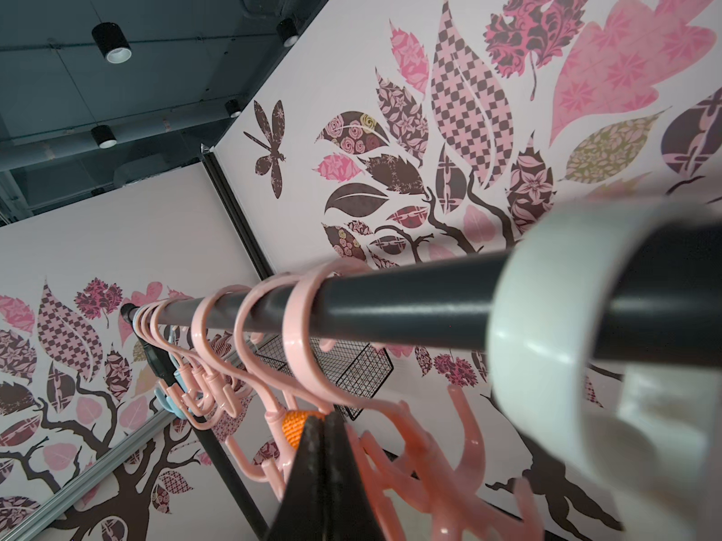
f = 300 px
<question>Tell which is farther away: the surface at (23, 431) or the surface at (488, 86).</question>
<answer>surface at (23, 431)</answer>
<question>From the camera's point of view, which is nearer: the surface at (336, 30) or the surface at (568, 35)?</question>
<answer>surface at (568, 35)</answer>
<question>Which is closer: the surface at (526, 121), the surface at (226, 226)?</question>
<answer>surface at (526, 121)</answer>
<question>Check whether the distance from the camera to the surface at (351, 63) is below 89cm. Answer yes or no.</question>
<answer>Yes.</answer>
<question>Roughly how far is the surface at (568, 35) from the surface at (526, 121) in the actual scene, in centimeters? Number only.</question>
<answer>7.8</answer>
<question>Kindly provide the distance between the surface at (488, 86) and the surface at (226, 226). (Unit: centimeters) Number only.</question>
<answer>71.9</answer>
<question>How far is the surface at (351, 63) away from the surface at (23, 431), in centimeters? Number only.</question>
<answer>87.0</answer>
